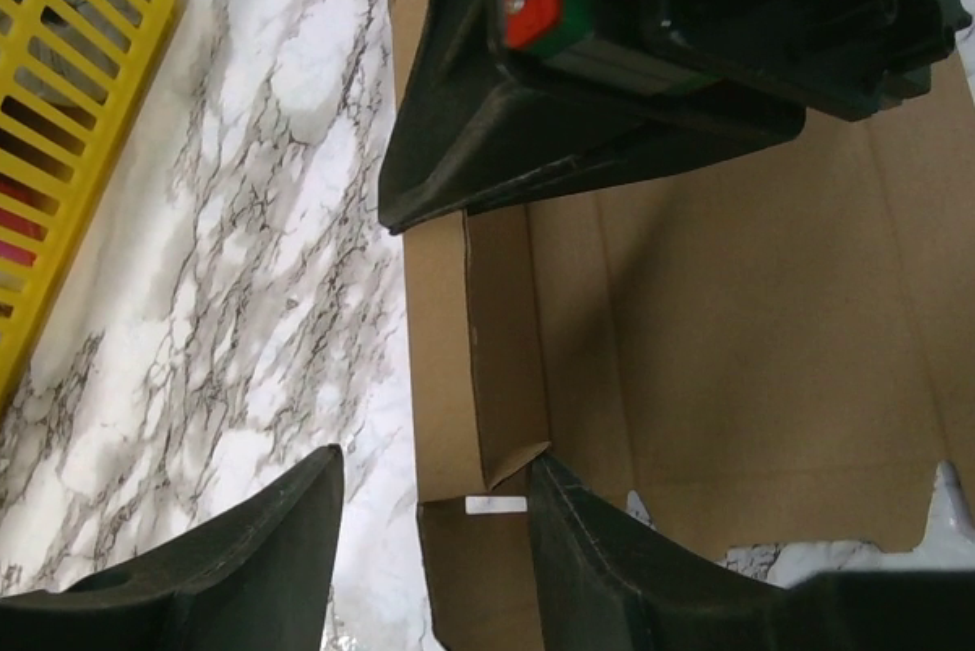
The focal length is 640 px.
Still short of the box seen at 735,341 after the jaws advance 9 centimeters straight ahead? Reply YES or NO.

NO

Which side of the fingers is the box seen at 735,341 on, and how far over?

9.0 centimeters right

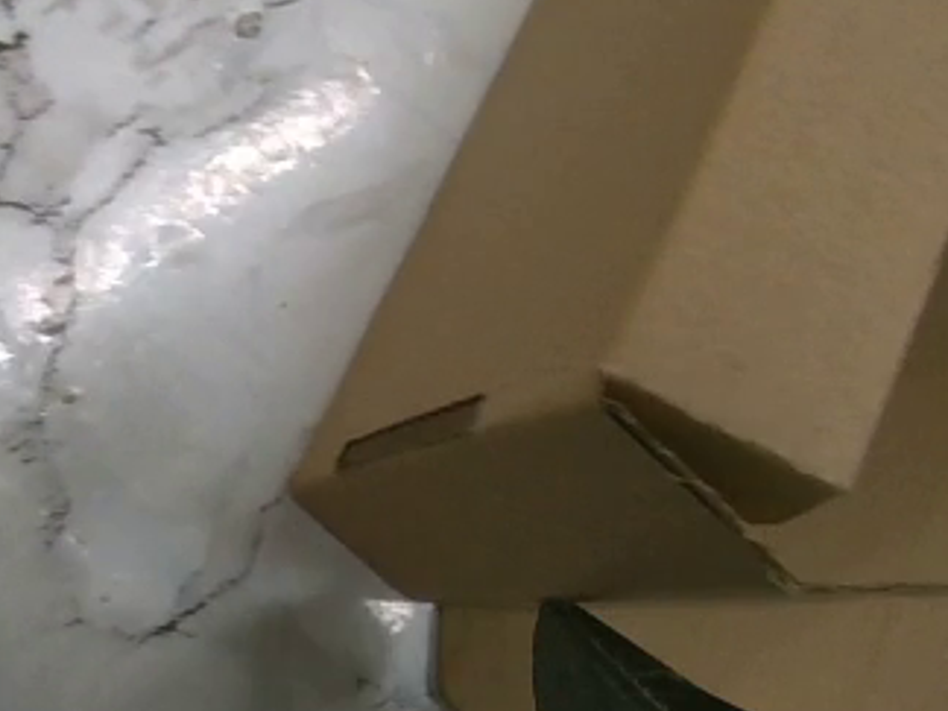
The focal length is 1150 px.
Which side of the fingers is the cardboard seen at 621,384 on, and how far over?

3.2 centimeters right

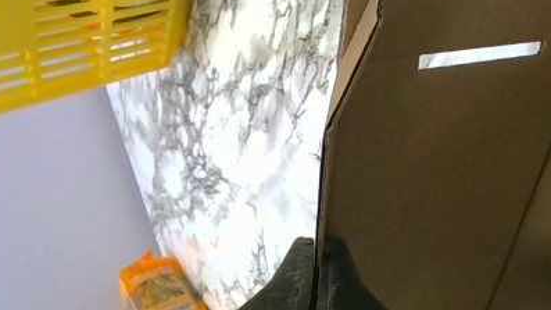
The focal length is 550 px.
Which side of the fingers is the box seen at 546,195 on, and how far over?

7.2 centimeters right

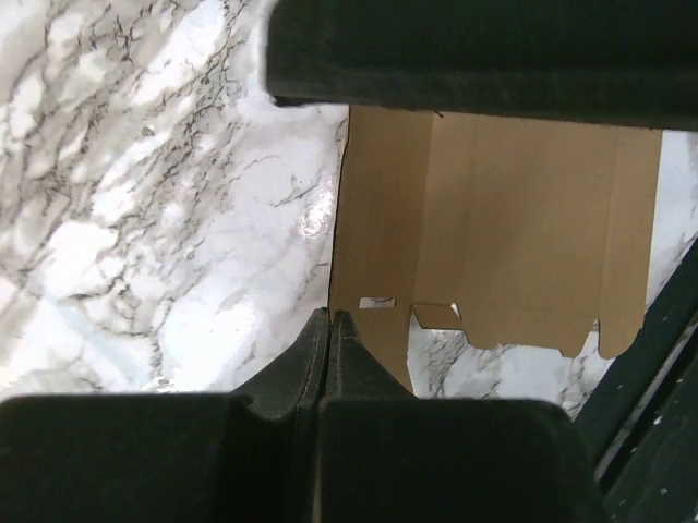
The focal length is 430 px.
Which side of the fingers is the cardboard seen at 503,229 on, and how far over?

8.2 centimeters right

